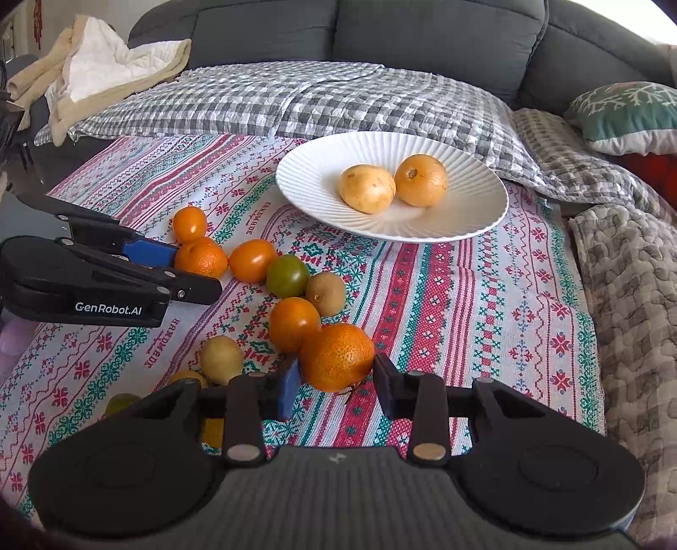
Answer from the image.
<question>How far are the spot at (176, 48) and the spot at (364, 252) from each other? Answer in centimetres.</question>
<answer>122.8 cm</answer>
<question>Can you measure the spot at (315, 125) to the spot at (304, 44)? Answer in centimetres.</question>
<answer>63.9 cm</answer>
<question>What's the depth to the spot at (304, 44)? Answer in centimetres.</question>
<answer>75.3 cm</answer>
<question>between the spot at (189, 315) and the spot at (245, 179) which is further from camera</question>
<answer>The spot at (245, 179)</answer>
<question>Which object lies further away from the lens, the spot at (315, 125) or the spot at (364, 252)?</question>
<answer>The spot at (315, 125)</answer>
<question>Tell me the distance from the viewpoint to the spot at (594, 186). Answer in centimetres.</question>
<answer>26.2 cm</answer>
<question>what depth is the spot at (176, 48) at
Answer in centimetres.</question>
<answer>82.3 cm</answer>
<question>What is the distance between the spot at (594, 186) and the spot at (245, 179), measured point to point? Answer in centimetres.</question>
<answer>41.0 cm</answer>
